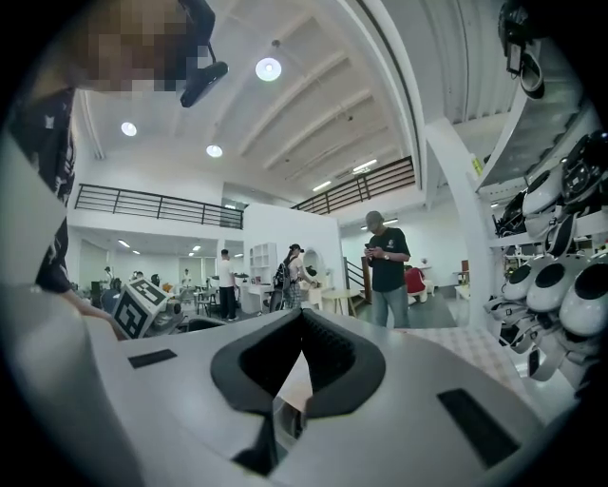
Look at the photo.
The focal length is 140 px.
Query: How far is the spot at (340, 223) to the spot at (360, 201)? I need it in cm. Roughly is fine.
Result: 88cm
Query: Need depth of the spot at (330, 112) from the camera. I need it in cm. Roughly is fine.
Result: 400cm
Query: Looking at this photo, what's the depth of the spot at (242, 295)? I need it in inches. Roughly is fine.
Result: 147in
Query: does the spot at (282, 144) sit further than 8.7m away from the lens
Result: no
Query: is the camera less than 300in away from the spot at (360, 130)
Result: yes
